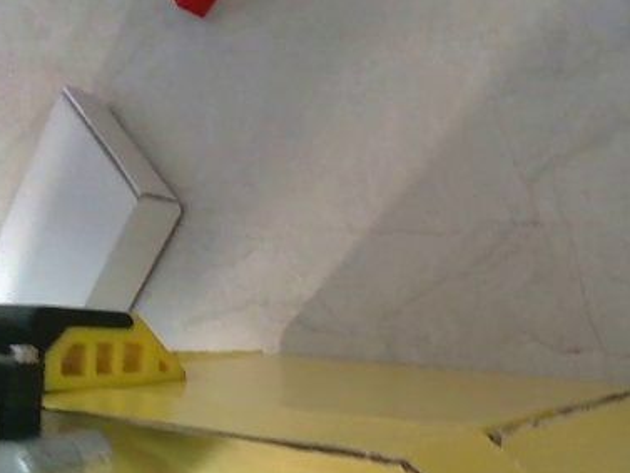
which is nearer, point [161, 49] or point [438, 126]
point [438, 126]
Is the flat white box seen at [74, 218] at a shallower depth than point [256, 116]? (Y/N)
N
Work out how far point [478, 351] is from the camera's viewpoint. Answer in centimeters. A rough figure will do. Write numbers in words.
twenty-seven centimetres
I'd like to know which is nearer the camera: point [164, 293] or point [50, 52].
point [164, 293]
